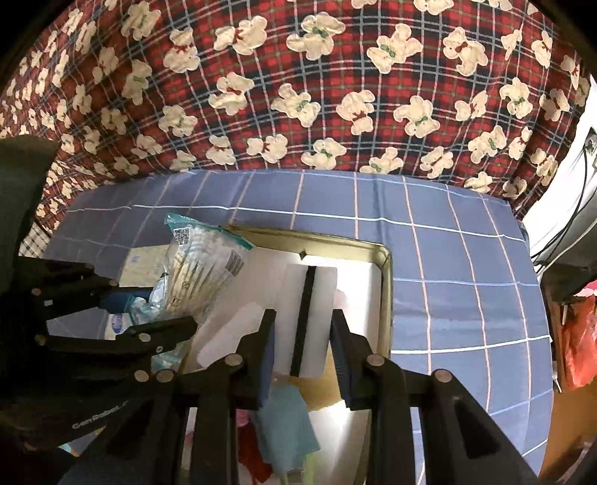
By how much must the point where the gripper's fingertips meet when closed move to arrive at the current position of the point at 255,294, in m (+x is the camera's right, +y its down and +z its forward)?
(-0.053, 0.007, 0.126)

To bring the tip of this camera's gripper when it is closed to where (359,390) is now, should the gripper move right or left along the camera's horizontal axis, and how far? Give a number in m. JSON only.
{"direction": "right", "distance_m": 0.018}

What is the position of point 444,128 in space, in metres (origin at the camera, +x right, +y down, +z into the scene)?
(0.227, -0.202, 0.268)

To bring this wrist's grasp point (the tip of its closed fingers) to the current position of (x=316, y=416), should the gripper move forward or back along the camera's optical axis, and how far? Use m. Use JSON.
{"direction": "forward", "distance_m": 0.052}

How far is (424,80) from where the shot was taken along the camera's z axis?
0.701 ft

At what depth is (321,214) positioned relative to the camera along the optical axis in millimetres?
329

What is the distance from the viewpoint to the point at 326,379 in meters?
0.167

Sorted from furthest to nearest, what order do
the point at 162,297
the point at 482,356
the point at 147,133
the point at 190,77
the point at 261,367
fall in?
the point at 147,133 > the point at 190,77 > the point at 482,356 > the point at 162,297 > the point at 261,367

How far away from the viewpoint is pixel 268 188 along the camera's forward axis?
0.362m

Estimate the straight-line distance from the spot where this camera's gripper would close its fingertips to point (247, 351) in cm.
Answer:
5.1

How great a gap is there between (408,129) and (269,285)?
313mm

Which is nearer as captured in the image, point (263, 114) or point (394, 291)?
point (394, 291)

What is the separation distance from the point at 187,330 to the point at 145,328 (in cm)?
3.2

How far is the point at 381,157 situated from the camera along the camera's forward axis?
13.86 inches

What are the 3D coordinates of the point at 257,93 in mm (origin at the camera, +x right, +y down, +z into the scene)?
(-64, -236, 266)

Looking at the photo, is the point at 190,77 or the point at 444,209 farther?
the point at 444,209

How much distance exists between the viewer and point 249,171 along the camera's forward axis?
1.292 ft

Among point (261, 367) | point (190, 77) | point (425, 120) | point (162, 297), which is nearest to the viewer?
point (261, 367)

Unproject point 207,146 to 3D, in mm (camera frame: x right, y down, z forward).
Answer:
(-169, -199, 355)

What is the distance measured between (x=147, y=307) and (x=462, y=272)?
1.171 feet

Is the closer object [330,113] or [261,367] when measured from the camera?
[261,367]

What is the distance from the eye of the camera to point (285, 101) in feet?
0.927

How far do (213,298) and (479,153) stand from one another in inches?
17.82

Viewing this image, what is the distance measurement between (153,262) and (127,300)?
122 mm

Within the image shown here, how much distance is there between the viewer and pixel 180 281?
132 millimetres

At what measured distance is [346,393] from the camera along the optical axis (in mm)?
70

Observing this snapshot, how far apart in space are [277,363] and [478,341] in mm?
264
